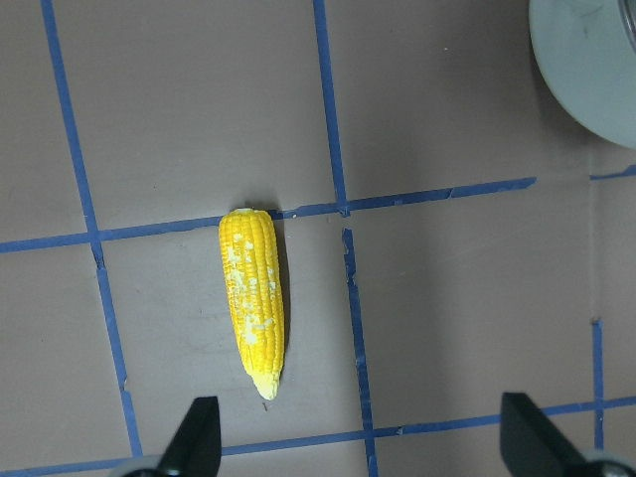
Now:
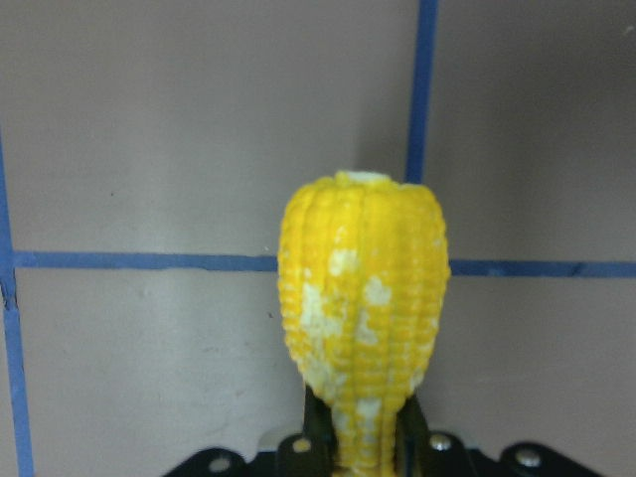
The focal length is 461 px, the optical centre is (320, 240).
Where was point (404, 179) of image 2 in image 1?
[331, 152]
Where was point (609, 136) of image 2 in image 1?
[452, 107]
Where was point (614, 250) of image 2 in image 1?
[470, 178]
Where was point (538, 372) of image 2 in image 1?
[437, 263]
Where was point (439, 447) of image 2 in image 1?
on the gripper
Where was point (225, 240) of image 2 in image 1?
[227, 206]
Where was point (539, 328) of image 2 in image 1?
[432, 234]
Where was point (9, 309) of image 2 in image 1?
[100, 268]
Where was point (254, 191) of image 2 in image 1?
[240, 172]
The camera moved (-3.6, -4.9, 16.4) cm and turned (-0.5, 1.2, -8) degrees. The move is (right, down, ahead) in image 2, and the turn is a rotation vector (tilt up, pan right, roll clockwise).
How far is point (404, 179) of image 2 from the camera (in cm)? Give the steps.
Same point in image 1: (331, 152)
Lens distortion: small
Without the rotation = (331, 152) rotated by (0.5, -1.2, 8) degrees = (334, 150)
Disparity in x = 334 - 404 = -70 px
Pixels from centre = 334 - 320 = 14 px
Depth = (focal length * move right - pixels from centre * move ahead) / disparity = (461 * (-3.6) - 14 * 16.4) / (-70) = (-1659.6 - 229.6) / (-70) = -1889.2 / (-70) = 27.0 cm
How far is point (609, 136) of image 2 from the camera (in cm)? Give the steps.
Same point in image 1: (452, 107)
Lens distortion: small
Without the rotation = (452, 107) rotated by (0.5, -1.2, 8) degrees = (459, 122)
Disparity in x = 459 - 609 = -150 px
Pixels from centre = 459 - 320 = 139 px
Depth = (focal length * move right - pixels from centre * move ahead) / disparity = (461 * (-3.6) - 139 * 16.4) / (-150) = (-1659.6 - 2279.6) / (-150) = -3939.2 / (-150) = 26.3 cm
